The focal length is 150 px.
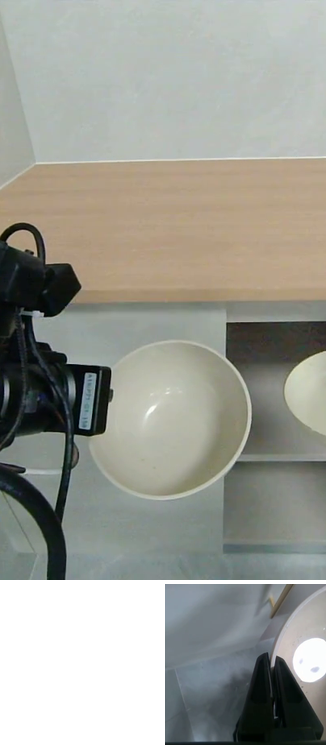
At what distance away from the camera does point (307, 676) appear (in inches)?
6.39

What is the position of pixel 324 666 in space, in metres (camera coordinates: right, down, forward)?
(0.093, 0.002, 0.162)

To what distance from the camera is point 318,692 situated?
161 millimetres

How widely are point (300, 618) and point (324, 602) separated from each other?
2.3 centimetres

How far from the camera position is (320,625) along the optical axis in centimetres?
14.2

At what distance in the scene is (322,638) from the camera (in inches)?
5.98

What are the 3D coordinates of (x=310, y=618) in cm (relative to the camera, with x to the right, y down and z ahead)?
(6.1, -4.4, 13.1)

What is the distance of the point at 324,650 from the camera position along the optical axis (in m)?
0.157

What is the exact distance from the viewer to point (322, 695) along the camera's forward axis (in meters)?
0.159

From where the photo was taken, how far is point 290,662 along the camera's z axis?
15.5cm

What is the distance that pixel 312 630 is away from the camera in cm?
14.4

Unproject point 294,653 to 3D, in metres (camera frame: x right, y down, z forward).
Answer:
(0.052, -0.011, 0.153)

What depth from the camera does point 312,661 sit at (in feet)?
0.521
